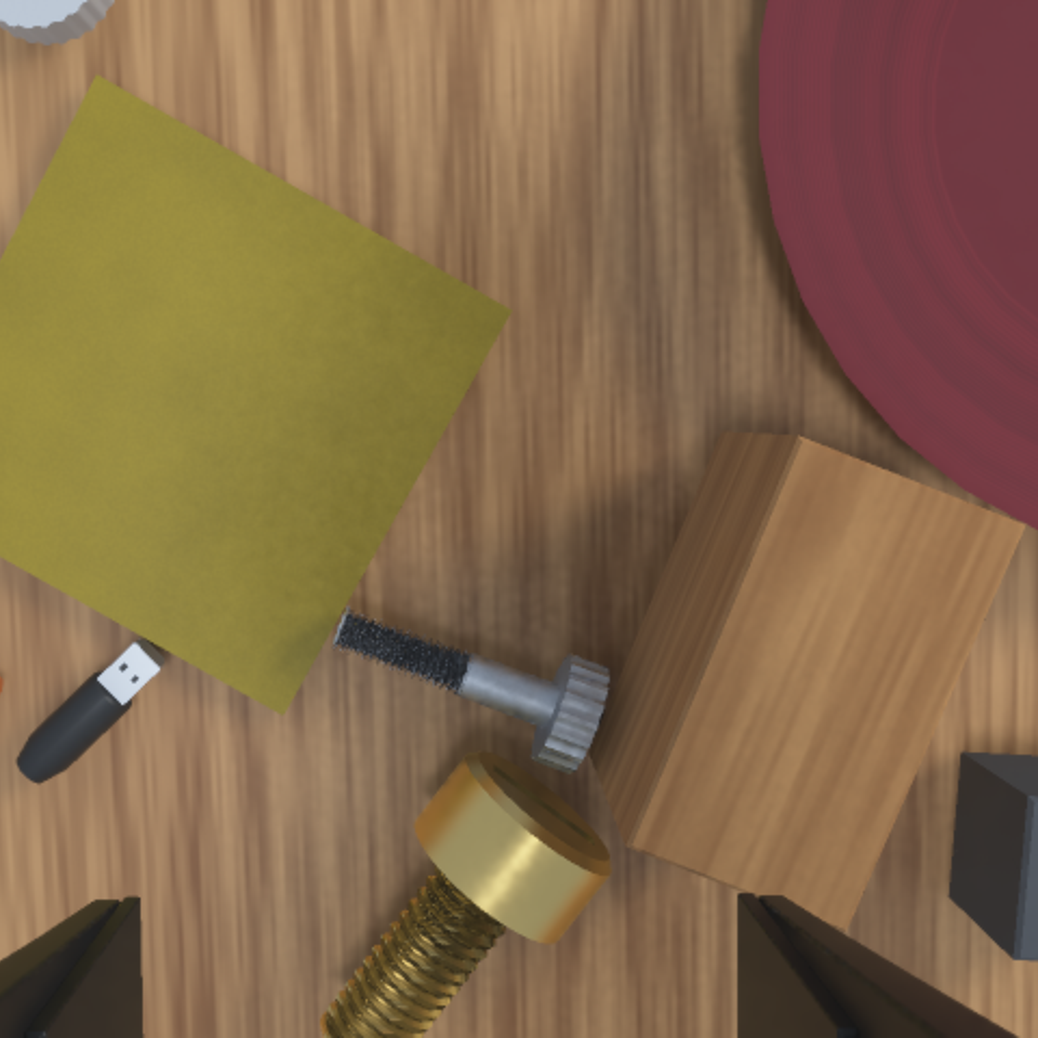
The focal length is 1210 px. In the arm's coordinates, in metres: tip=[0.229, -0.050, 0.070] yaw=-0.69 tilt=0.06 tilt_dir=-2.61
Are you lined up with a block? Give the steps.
Block: at (794, 669)
Going straight down, the gripper lands at: (447, 683)
Offset right in the image ≈ 0.060 m
Offset up in the image ≈ 0.016 m
Image right, in the arm's axes = (cos(yaw), sin(yaw)) = (cos(-0.69), sin(-0.69)) = (0.771, -0.637)
Image up, in the arm's axes = (-sin(yaw), cos(yaw)) = (0.637, 0.771)
Move = offset right · image right + offset up · image up = 0.060 · (0.771, -0.637) + 0.016 · (0.637, 0.771) = (0.056, -0.026) m
Goal = tip + move = (0.229, -0.050) + (0.056, -0.026) = (0.285, -0.076) m
Length of the move = √(0.056² + (-0.026)²) = 0.062 m
Lined up (within 0.02 m)? 0.062 ≥ 0.02, so no
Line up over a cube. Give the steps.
Cube: at (1032, 855)
Going straight down, the gripper lands at: (447, 683)
Offset right in the image ≈ 0.113 m
Offset up in the image ≈ -0.027 m
Image right, in the arm's axes = (cos(yaw), sin(yaw)) = (cos(-0.69), sin(-0.69)) = (0.771, -0.637)
Image up, in the arm's axes = (-sin(yaw), cos(yaw)) = (0.637, 0.771)
Move = offset right · image right + offset up · image up = 0.113 · (0.771, -0.637) + (-0.027) · (0.637, 0.771) = (0.070, -0.093) m
Goal = tip + move = (0.229, -0.050) + (0.070, -0.093) = (0.299, -0.143) m
Length of the move = √(0.070² + (-0.093)²) = 0.116 m
Lined up to begin with (within 0.02 m)? 0.116 ≥ 0.02, so no
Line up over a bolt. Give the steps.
Bolt: at (498, 686)
Going straight down, the gripper lands at: (447, 683)
Offset right in the image ≈ 0.010 m
Offset up in the image ≈ 0.003 m
Image right, in the arm's axes = (cos(yaw), sin(yaw)) = (cos(-0.69), sin(-0.69)) = (0.771, -0.637)
Image up, in the arm's axes = (-sin(yaw), cos(yaw)) = (0.637, 0.771)
Move = offset right · image right + offset up · image up = 0.010 · (0.771, -0.637) + 0.003 · (0.637, 0.771) = (0.010, -0.004) m
Goal = tip + move = (0.229, -0.050) + (0.010, -0.004) = (0.239, -0.054) m
Length of the move = √(0.010² + (-0.004)²) = 0.011 m
Lined up to begin with (within 0.02 m)? 0.011 < 0.02, so yes
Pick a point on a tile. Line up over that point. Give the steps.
Tile: at (193, 396)
Going straight down, the gripper lands at: (447, 683)
Offset right in the image ≈ -0.054 m
Offset up in the image ≈ 0.064 m
Image right, in the arm's axes = (cos(yaw), sin(yaw)) = (cos(-0.69), sin(-0.69)) = (0.771, -0.637)
Image up, in the arm's axes = (-sin(yaw), cos(yaw)) = (0.637, 0.771)
Move = offset right · image right + offset up · image up = -0.054 · (0.771, -0.637) + 0.064 · (0.637, 0.771) = (-0.001, 0.084) m
Goal = tip + move = (0.229, -0.050) + (-0.001, 0.084) = (0.228, 0.034) m
Length of the move = √((-0.001)² + 0.084²) = 0.084 m
Lined up to begin with (within 0.02 m)? 0.084 ≥ 0.02, so no
